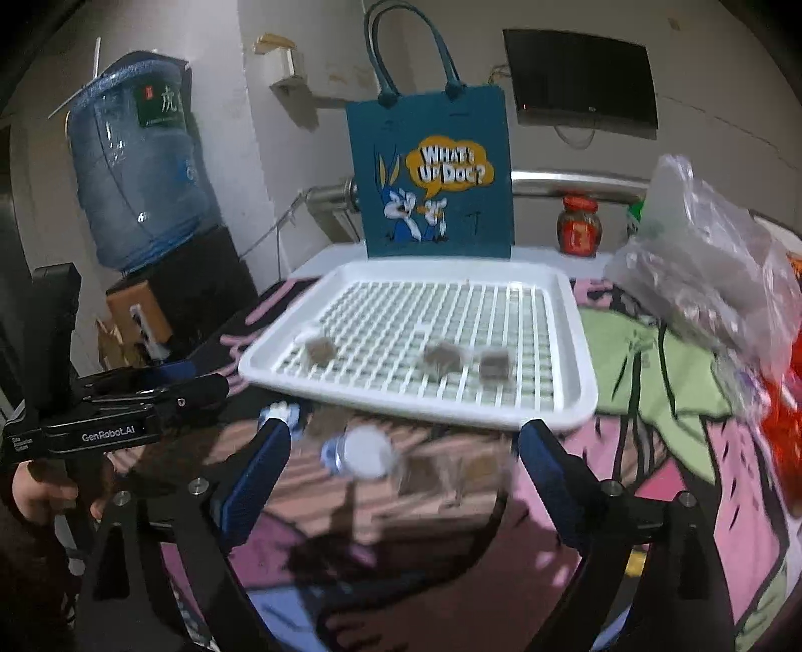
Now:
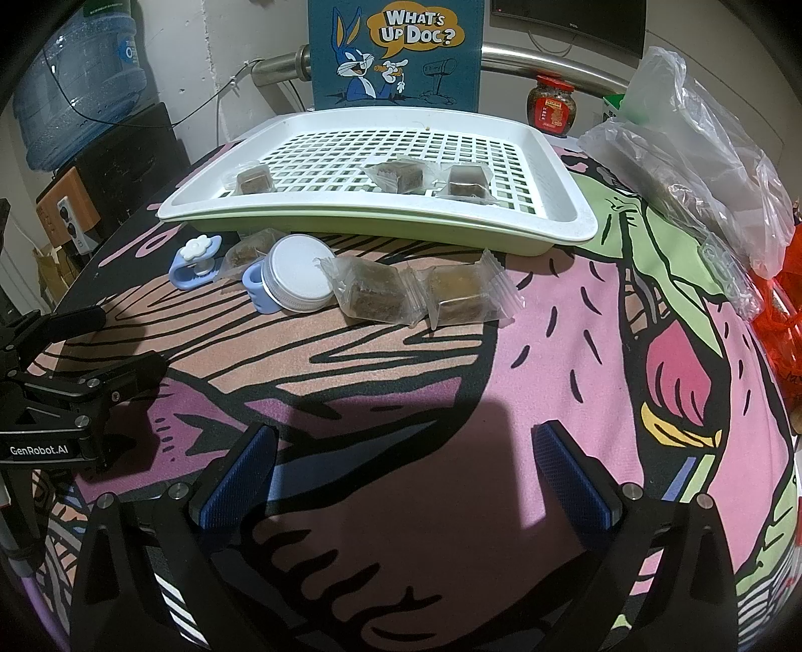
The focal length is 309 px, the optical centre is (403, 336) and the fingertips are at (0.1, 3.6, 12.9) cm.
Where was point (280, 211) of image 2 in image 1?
[347, 402]
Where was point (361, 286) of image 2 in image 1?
[408, 477]
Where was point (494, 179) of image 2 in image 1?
[522, 349]
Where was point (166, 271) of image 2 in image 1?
[248, 418]
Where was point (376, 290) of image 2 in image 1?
[419, 478]
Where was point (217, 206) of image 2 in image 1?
[294, 385]
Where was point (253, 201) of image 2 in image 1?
[325, 389]
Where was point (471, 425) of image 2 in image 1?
[478, 566]
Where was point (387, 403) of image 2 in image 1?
[423, 550]
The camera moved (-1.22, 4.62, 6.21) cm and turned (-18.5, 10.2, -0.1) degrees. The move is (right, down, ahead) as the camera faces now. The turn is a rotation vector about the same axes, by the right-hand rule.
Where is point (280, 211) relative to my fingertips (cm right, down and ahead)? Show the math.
Same point in image 1: (347, 402)
Lens distortion: too large to triangulate
Depth ~ 15.4 cm
Right of the camera ~ -6.9 cm
Down from the camera ~ -7.0 cm
Offset = (right, down, depth) - fingertips = (-6.9, -7.0, 15.4) - (0.1, 3.6, 12.9) = (-7.0, -10.6, 2.5) cm
Would the fingertips close on that exact spot? no
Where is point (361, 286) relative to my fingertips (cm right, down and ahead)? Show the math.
Same point in image 1: (408, 477)
Lens distortion: too large to triangulate
Depth ~ 12.7 cm
Right of the camera = (x - centre x) * depth / focal length = (361 - 403) * 12.7 / 309 = -1.7 cm
Down from the camera = (y - centre y) * depth / focal length = (286 - 336) * 12.7 / 309 = -2.1 cm
Offset = (right, down, depth) - fingertips = (-1.7, -2.1, 12.7) - (0.1, 3.6, 12.9) = (-1.8, -5.7, -0.2) cm
Would the fingertips close on that exact spot? no
